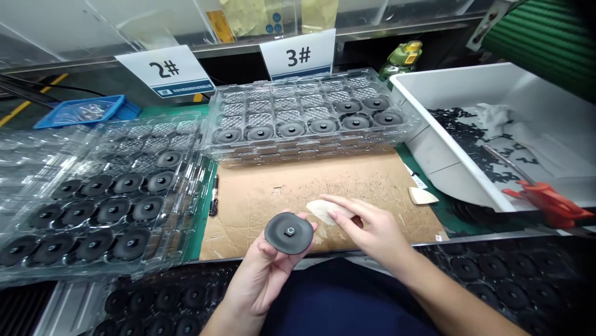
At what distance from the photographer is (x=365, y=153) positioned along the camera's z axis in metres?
0.400

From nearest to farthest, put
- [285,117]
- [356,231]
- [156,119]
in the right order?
[356,231] < [285,117] < [156,119]

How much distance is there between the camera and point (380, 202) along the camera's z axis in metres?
0.330

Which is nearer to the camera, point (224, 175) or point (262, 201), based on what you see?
point (262, 201)

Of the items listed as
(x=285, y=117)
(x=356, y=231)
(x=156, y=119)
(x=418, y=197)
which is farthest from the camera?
(x=156, y=119)

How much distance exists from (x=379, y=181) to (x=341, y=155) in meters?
0.128

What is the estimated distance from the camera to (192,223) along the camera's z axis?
0.322 meters

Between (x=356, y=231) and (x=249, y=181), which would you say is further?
(x=249, y=181)

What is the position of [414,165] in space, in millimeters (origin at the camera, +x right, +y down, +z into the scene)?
(307, -6, 373)

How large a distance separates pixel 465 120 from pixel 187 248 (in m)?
0.839

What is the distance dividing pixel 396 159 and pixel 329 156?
0.179 m

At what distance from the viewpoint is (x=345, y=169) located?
0.377 meters

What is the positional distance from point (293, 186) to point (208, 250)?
0.818 feet

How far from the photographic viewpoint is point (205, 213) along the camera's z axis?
0.352 metres

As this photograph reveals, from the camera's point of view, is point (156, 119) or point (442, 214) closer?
point (442, 214)

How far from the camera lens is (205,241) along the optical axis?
31.0cm

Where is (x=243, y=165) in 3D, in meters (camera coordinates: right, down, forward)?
(-0.144, -0.010, 0.396)

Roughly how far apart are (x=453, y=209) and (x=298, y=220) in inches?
13.73

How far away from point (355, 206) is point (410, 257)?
3.15 inches

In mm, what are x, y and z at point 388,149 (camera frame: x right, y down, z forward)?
(253, -67, 393)

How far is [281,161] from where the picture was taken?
0.393m

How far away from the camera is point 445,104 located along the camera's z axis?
455 millimetres

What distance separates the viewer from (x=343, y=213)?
0.638ft
